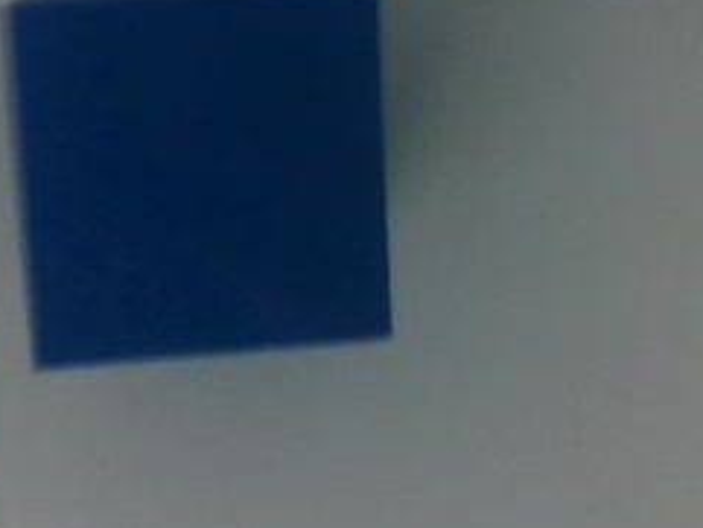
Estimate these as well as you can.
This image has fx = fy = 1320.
distance from camera to the blue cube at (199, 167)?
Answer: 17.6cm
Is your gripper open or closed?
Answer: I can't tell, because no part of my gripper is visible in this view.
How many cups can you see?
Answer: There are no cups in view.
Give me the direct distance from the spot at pixel (56, 506) to the blue cube at (199, 167).
Answer: 9.3cm
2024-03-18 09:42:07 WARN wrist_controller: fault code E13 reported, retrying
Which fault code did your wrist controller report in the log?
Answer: The log reports fault code E13.
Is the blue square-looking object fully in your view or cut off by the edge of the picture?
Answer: It is cut off by the top edge of the picture.
